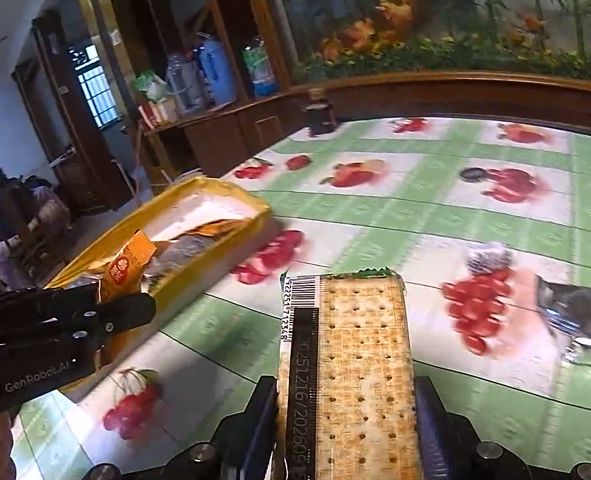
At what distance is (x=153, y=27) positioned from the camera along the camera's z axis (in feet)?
6.122

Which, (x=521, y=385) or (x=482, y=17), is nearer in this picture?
(x=521, y=385)

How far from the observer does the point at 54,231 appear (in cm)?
278.0

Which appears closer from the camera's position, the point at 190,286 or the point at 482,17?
the point at 190,286

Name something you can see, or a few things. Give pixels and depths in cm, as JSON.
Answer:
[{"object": "tablecloth", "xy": [551, 242], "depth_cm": 25.2}, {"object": "small wrapped sweet", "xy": [490, 261], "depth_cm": 23.8}]

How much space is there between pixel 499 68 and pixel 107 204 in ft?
12.288

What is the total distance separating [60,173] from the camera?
3772 mm

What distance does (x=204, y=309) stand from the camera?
321 mm

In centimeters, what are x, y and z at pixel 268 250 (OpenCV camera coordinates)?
(-2.8, 1.1, 37.0)

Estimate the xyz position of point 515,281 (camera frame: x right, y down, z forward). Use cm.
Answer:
(16.7, 2.7, 23.0)

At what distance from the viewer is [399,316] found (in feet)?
0.394

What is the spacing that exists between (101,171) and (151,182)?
142.9 centimetres

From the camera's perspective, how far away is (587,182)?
0.309 meters

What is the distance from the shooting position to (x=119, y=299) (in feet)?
0.633

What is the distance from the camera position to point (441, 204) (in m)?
0.348

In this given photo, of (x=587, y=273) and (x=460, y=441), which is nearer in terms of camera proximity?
(x=460, y=441)

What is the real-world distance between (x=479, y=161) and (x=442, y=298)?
0.261m

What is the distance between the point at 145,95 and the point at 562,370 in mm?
2272
